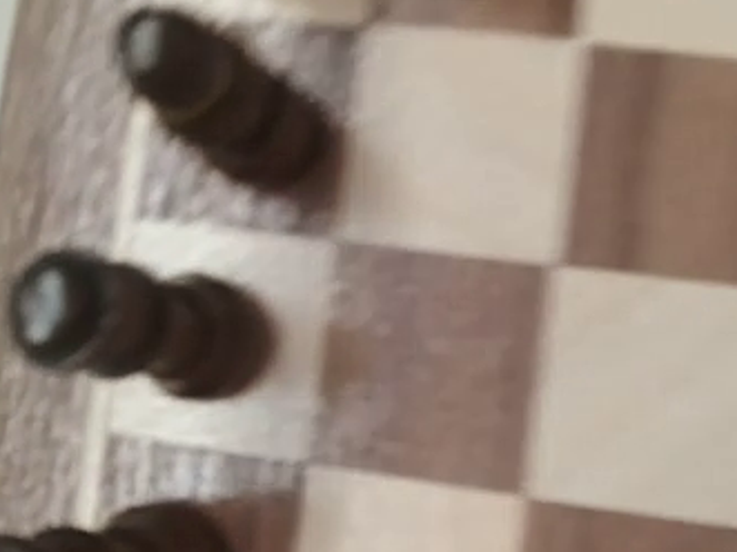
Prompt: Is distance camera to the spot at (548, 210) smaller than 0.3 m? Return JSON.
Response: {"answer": true}

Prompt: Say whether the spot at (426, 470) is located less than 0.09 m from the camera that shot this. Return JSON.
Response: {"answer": false}

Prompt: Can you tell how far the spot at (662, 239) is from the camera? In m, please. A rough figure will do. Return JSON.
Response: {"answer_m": 0.15}

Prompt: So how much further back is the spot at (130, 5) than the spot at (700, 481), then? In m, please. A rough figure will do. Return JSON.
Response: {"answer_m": 0.03}

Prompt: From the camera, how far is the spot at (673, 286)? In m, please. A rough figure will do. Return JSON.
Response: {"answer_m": 0.14}

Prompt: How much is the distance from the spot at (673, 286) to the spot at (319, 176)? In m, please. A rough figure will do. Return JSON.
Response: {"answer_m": 0.05}

